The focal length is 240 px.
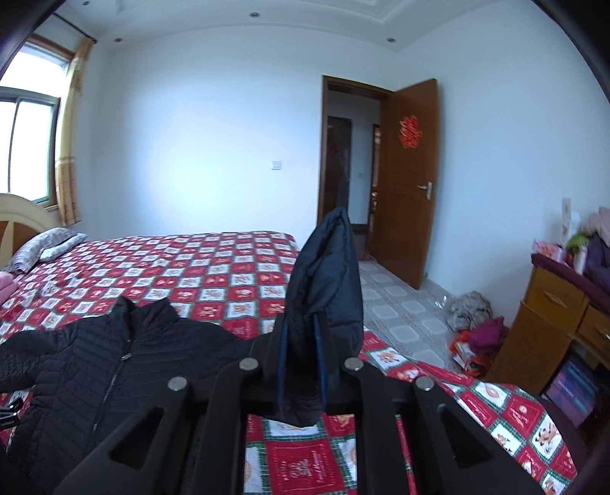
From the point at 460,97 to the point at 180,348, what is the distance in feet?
7.112

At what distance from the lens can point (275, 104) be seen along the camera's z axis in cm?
178.3

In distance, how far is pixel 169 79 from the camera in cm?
142.8

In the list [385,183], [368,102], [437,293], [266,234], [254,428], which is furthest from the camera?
[368,102]

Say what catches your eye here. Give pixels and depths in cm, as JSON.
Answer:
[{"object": "wooden door", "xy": [409, 152], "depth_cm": 180.9}]

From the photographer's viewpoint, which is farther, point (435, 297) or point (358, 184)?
point (358, 184)

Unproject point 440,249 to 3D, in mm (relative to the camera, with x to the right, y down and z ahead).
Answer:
(1151, -72, 1663)

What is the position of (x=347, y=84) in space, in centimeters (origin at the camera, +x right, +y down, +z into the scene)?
(47.3, -174.7, 180.8)

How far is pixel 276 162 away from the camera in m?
1.992

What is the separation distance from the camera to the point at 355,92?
6.488ft

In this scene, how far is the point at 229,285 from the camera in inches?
29.11

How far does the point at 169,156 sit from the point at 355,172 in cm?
287.9

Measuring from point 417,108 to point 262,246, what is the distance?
1.835m

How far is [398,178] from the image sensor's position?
2020mm

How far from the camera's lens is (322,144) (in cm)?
200.3

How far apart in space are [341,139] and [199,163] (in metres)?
2.458

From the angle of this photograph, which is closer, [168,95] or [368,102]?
[168,95]

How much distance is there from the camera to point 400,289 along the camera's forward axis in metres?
1.789
